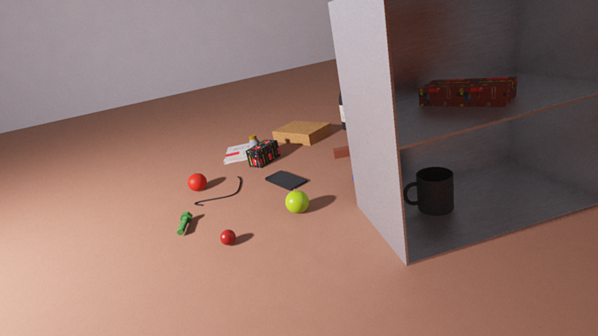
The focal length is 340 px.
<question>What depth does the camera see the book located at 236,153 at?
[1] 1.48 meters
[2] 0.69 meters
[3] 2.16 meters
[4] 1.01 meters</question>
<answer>[1] 1.48 meters</answer>
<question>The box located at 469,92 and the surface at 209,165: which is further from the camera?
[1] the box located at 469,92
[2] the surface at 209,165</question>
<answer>[2] the surface at 209,165</answer>
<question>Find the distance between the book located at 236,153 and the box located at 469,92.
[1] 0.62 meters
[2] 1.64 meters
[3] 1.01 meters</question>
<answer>[3] 1.01 meters</answer>
